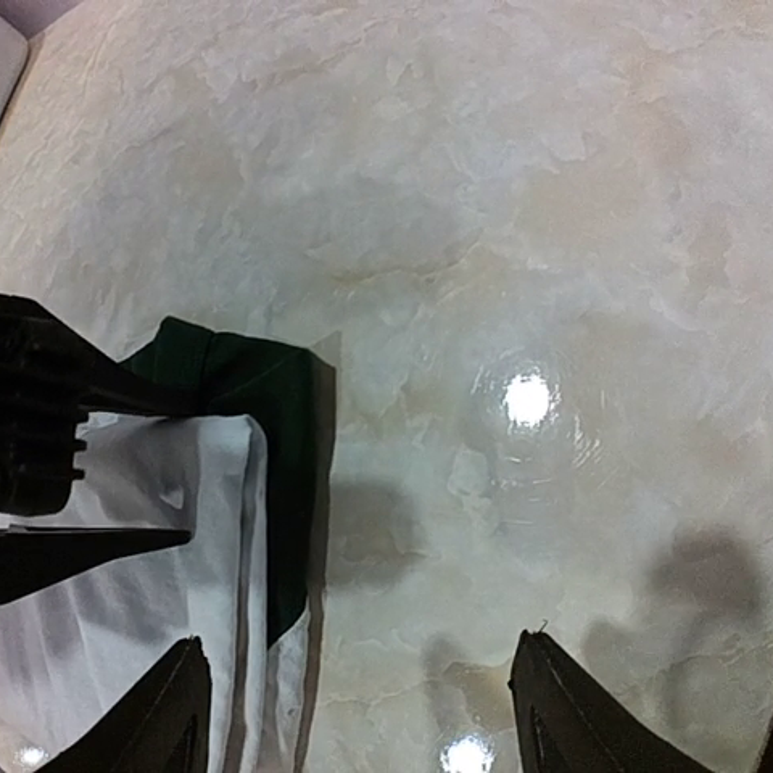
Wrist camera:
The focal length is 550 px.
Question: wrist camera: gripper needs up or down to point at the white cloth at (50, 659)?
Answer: down

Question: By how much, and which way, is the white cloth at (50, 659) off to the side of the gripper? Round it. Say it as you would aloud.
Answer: left: six inches

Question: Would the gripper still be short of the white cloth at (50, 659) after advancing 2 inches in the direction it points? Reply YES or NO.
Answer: YES

